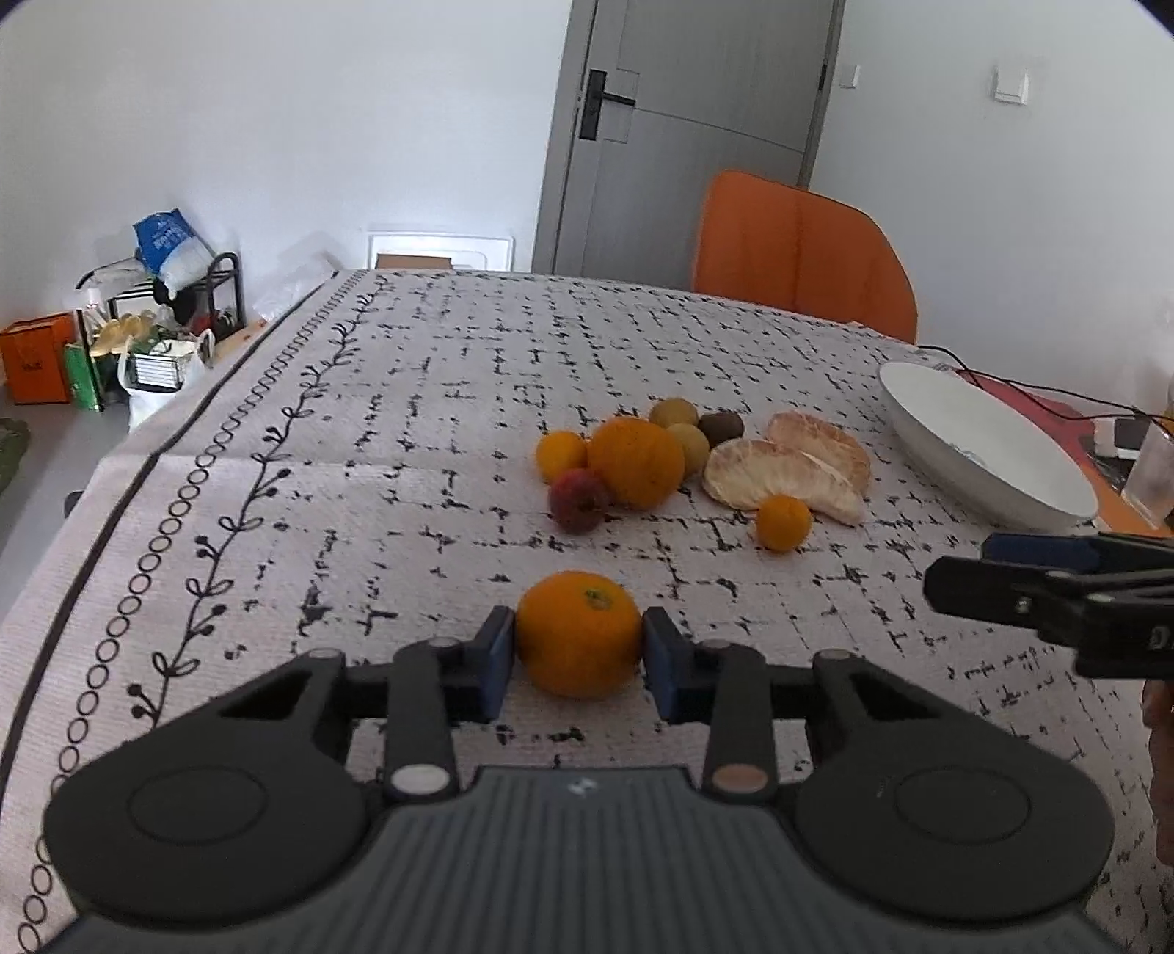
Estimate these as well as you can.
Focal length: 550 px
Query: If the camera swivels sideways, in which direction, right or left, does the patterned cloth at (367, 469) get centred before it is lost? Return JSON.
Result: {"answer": "left"}
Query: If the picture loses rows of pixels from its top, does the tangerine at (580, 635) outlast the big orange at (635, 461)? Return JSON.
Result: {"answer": "yes"}
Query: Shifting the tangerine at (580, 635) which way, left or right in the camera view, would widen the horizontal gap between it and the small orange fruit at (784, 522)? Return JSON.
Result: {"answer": "left"}
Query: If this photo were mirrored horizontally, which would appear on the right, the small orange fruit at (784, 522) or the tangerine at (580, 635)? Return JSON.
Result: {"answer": "the tangerine"}
